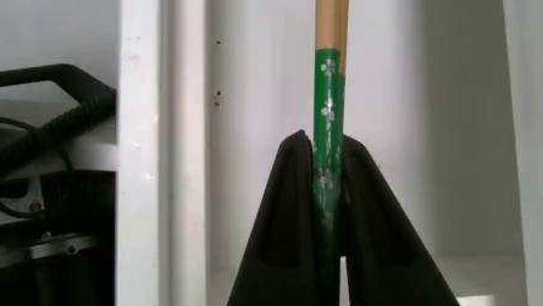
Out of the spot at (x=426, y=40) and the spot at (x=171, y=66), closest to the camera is the spot at (x=171, y=66).
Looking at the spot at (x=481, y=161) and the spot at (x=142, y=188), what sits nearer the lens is the spot at (x=142, y=188).
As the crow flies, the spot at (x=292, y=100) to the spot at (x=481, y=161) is 181 millimetres.
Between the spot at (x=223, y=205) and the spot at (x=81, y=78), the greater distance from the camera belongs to the spot at (x=81, y=78).
